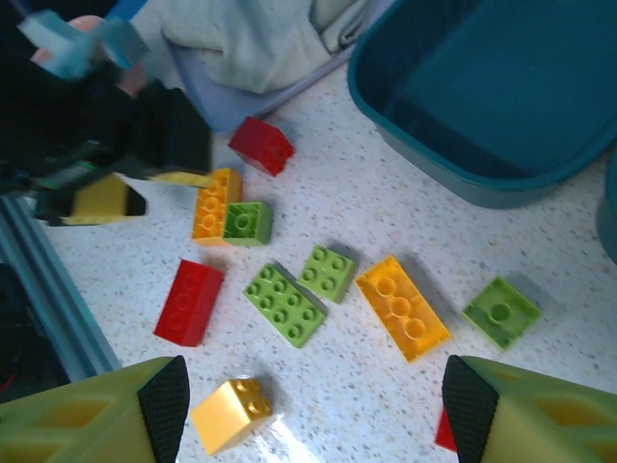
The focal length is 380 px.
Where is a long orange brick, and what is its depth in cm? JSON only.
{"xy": [402, 309], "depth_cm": 24.1}
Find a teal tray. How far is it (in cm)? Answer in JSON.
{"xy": [501, 77], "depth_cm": 28.2}
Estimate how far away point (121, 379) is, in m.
0.076
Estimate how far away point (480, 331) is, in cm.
23.8
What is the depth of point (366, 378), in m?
0.254
